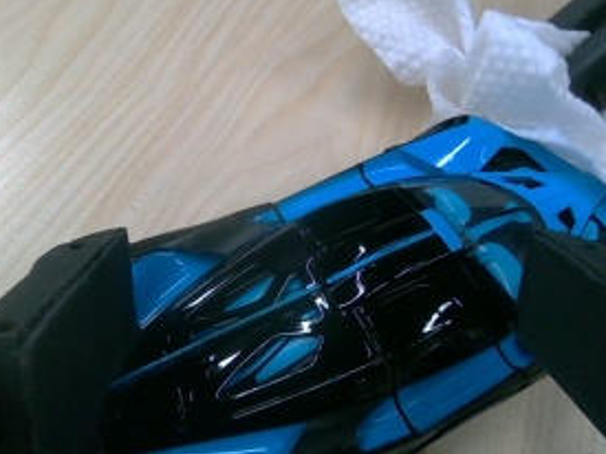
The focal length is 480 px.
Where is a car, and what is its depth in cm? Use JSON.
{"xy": [329, 344], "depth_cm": 9.1}
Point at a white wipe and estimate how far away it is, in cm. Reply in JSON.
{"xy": [488, 65], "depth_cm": 12.7}
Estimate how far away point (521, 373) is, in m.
0.10
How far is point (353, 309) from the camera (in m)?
0.09
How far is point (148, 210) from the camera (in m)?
0.15
